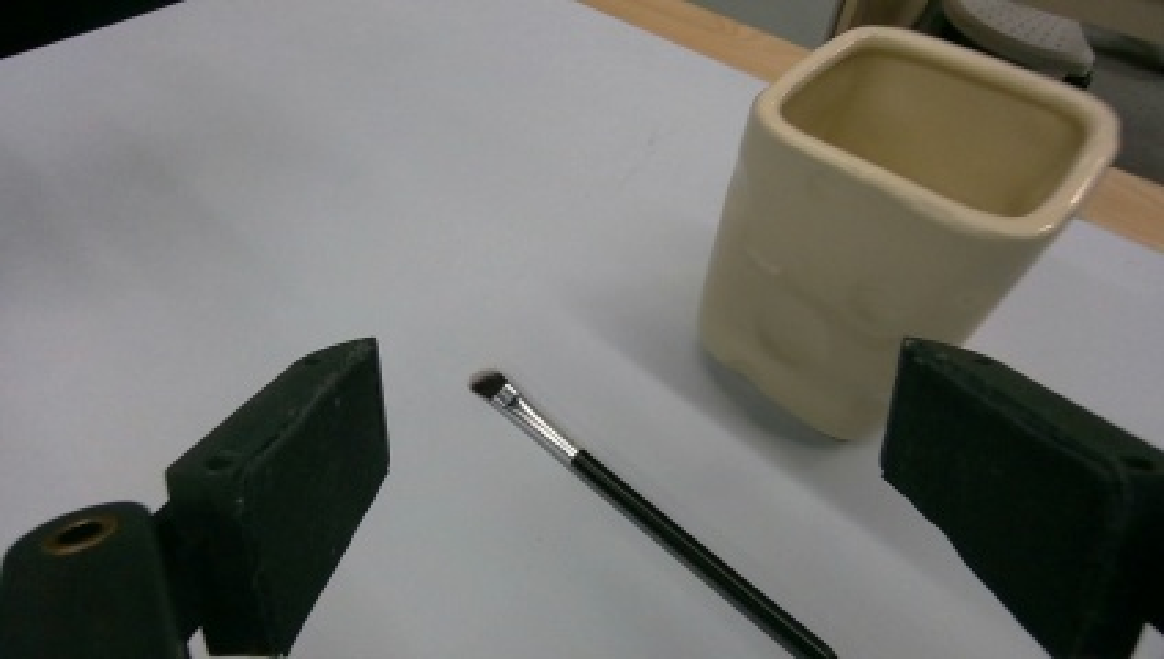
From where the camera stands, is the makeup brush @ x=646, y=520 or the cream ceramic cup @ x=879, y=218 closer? the cream ceramic cup
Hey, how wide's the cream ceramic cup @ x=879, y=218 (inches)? 3.2 inches
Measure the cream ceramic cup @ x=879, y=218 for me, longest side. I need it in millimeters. 126 millimeters
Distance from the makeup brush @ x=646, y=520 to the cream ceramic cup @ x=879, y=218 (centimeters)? 11.7 centimeters
